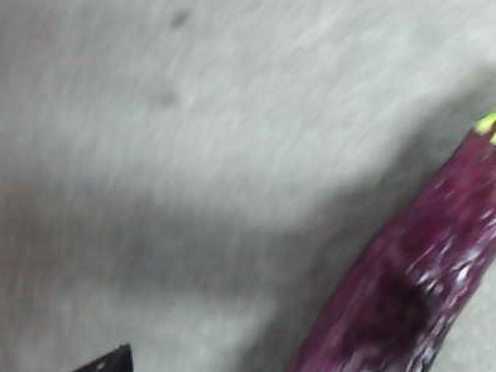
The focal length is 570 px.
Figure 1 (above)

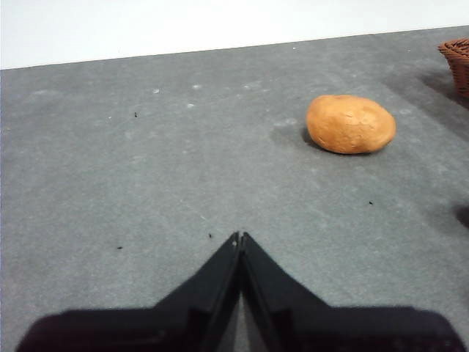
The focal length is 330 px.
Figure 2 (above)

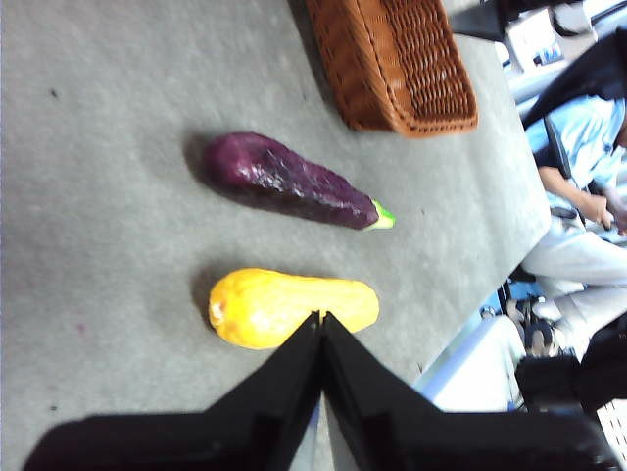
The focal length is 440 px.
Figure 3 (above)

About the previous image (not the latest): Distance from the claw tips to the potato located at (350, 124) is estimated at 24.7 centimetres.
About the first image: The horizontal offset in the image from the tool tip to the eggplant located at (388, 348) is 1.7 centimetres to the right.
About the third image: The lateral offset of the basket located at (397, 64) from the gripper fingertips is 8.1 centimetres to the right.
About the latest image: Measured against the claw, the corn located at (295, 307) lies left.
